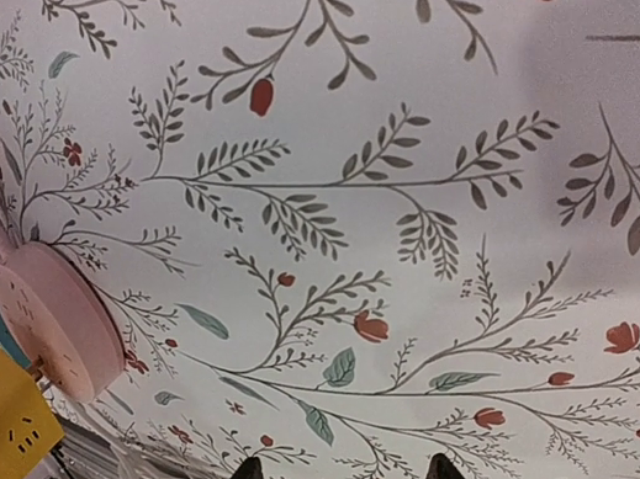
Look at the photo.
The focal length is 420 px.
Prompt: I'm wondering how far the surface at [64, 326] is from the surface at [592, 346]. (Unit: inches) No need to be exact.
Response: About 9 in

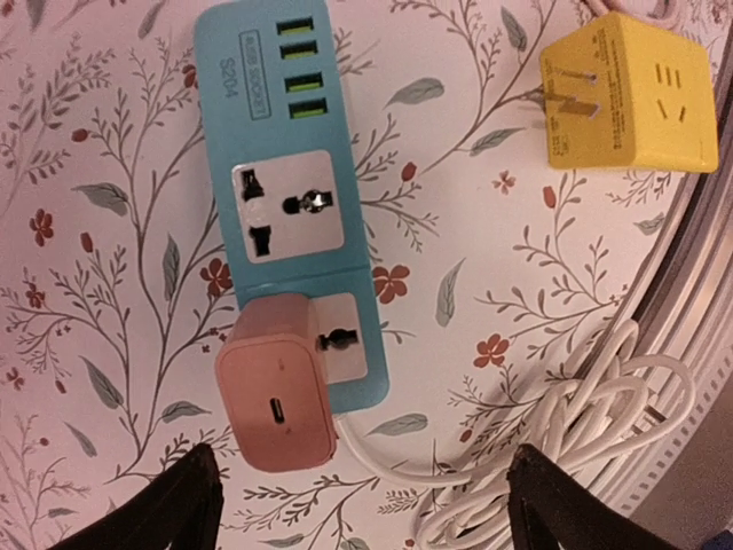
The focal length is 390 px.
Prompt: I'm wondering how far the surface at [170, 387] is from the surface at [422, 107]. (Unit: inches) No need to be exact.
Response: About 7 in

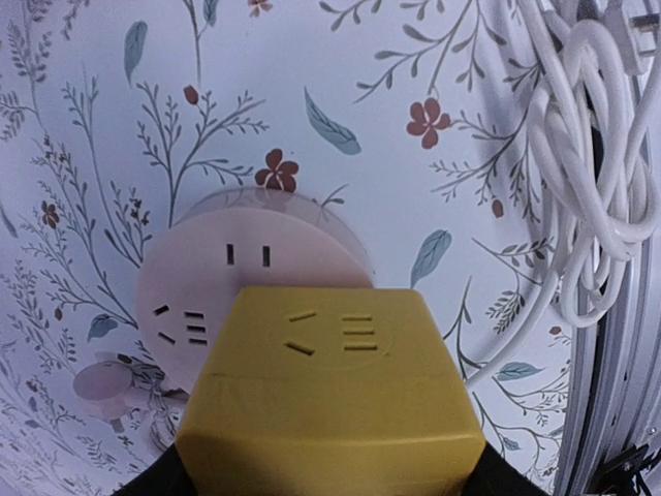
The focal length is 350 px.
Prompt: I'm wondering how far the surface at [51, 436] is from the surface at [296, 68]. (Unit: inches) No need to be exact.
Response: About 14 in

